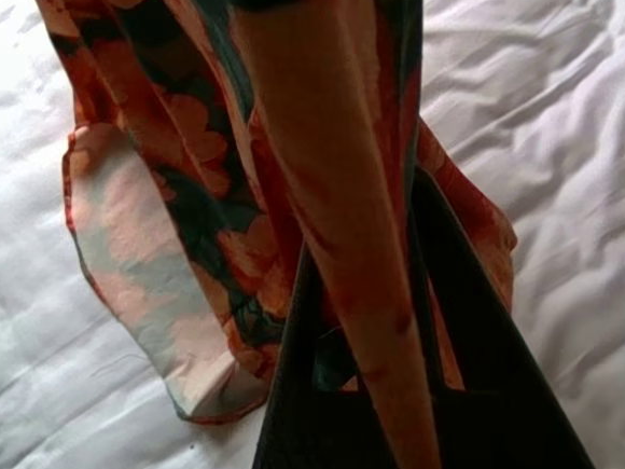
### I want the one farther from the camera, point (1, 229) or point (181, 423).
Point (1, 229)

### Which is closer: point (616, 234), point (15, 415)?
Point (616, 234)

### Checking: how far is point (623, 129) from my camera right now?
Approx. 54.1 centimetres

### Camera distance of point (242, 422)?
Approx. 56.1 centimetres

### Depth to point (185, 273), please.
Approx. 60.1 centimetres

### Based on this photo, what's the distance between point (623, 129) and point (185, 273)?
Approx. 38.1 centimetres

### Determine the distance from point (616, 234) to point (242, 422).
Approx. 32.7 centimetres

